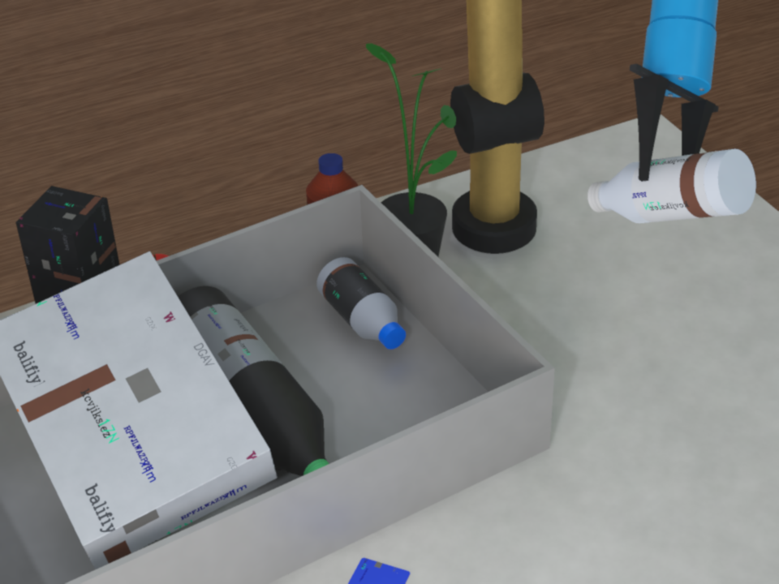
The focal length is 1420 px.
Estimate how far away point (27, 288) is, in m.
3.271
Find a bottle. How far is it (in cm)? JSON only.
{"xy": [679, 188], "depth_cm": 130.9}
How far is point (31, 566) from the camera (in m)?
1.457
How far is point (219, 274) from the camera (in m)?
1.708
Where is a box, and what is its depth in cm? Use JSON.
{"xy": [129, 410], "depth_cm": 141.6}
